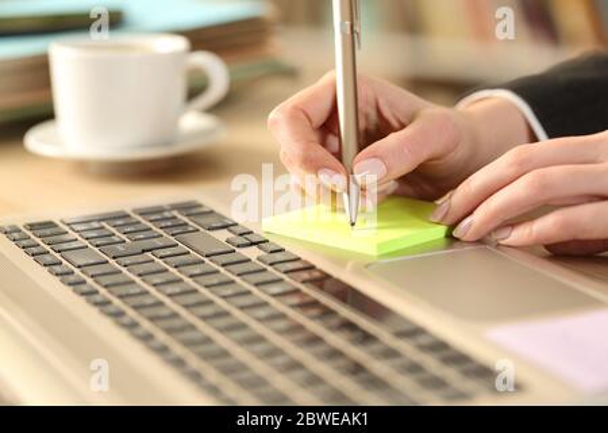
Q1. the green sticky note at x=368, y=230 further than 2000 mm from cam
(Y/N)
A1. N

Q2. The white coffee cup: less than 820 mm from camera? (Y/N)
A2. N

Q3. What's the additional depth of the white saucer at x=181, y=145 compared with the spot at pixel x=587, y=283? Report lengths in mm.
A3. About 264 mm

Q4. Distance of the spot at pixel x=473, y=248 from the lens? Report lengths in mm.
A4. About 891 mm

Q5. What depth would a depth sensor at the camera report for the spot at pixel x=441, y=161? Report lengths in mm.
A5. About 964 mm

